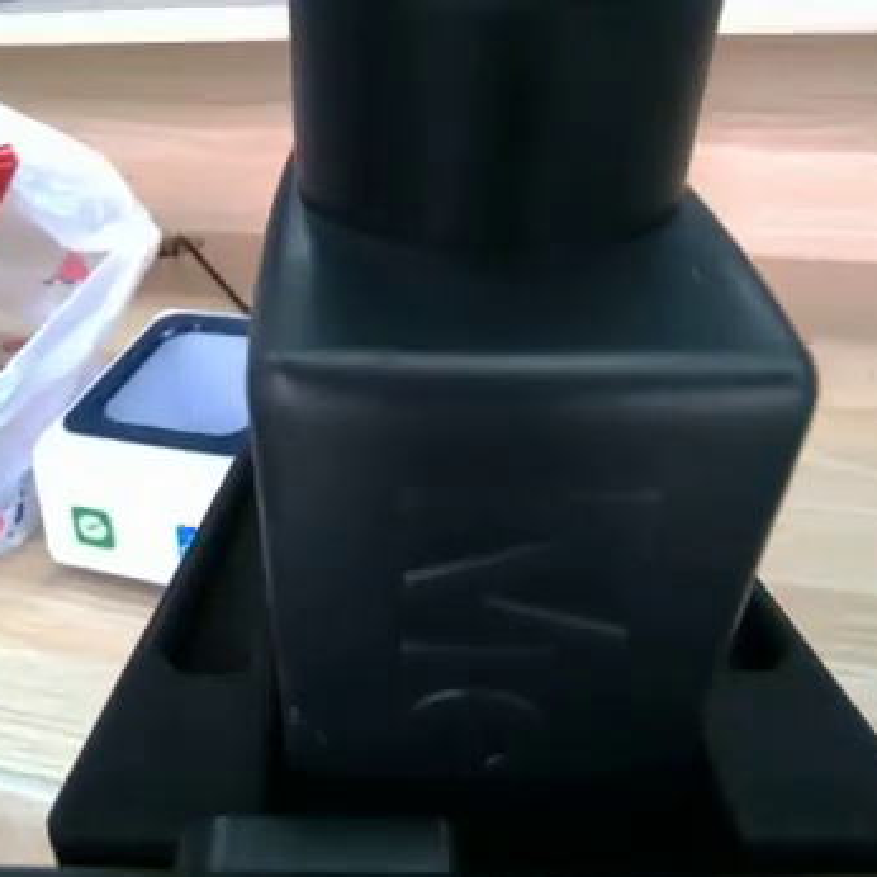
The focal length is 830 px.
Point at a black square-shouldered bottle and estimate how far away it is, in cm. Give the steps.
Pixel: (531, 381)
Opposite edges: (252, 400), (812, 400)
Size in the image = 812 - 252 = 560 px
Real size ≈ 3.5 cm
Distance = focal length × real size / size in the image = 830 × 3.5 / 560 = 5.2 cm
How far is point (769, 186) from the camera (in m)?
0.543
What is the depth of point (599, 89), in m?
0.054
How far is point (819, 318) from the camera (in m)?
0.480
